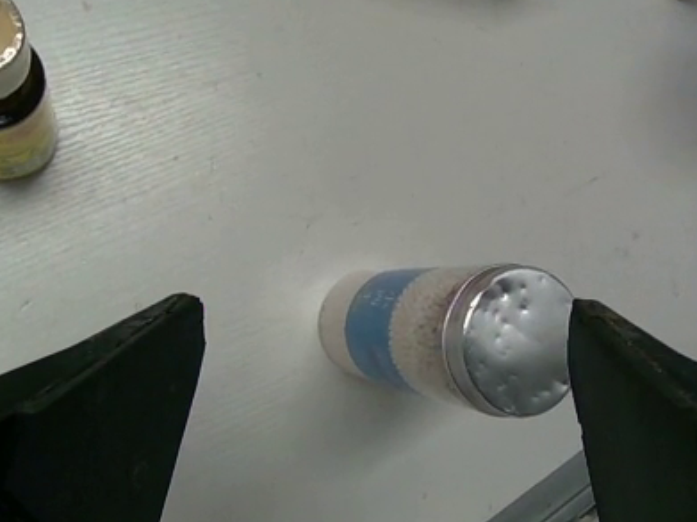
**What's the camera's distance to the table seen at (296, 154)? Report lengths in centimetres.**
It's about 38.6 centimetres away.

